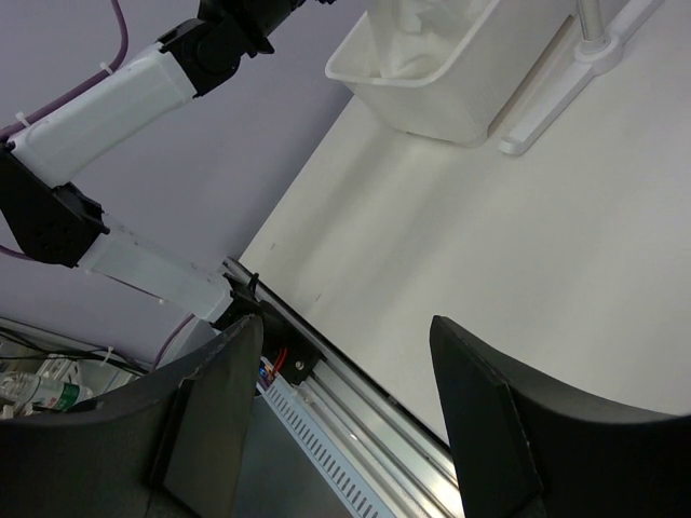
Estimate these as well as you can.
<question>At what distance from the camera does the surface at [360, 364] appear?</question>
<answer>59.7 centimetres.</answer>
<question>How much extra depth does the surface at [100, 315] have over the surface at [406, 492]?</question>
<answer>35.4 centimetres.</answer>
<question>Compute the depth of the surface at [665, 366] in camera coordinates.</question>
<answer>38.8 centimetres.</answer>
